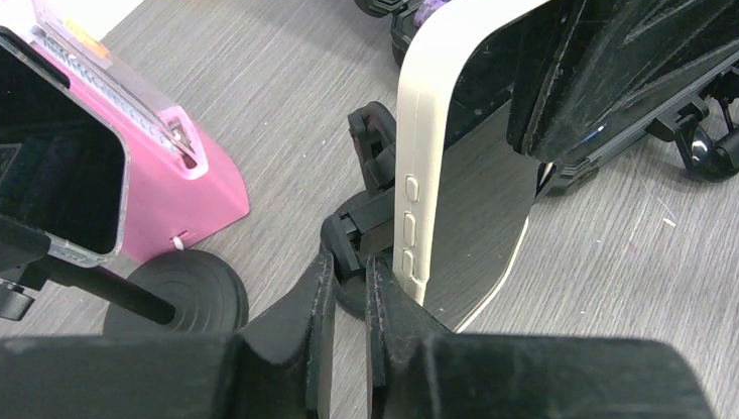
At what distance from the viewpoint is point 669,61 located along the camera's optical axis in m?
0.12

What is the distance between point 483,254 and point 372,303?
0.08m

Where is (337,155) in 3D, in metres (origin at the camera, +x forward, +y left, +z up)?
(0.391, 0.029, 0.048)

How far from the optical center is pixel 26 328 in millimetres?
347

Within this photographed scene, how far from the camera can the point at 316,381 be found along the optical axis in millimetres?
72

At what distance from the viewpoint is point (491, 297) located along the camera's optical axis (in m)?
0.31

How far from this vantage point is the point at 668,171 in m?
0.35

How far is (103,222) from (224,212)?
16.3 centimetres

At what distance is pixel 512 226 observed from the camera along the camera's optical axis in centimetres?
17.5

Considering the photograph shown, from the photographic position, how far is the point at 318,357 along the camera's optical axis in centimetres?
7.7

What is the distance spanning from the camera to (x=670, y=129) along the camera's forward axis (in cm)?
31.1

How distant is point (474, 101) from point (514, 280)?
0.749 feet

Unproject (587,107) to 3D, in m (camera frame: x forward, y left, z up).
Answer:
(0.116, -0.057, 0.027)

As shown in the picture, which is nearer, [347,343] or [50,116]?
[50,116]

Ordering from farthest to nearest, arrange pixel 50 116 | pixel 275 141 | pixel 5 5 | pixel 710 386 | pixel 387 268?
1. pixel 275 141
2. pixel 710 386
3. pixel 5 5
4. pixel 50 116
5. pixel 387 268

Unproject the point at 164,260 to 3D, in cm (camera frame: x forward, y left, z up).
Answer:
(34.5, 16.5, -4.2)

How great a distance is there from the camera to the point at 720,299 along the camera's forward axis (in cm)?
30.0

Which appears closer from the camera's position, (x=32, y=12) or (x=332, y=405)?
(x=32, y=12)

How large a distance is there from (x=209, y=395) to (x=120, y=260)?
39.2 cm

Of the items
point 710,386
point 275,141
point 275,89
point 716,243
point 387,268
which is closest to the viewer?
point 387,268

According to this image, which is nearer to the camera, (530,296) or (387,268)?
(387,268)

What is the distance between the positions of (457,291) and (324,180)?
0.748 ft

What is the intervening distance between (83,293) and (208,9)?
1.136ft
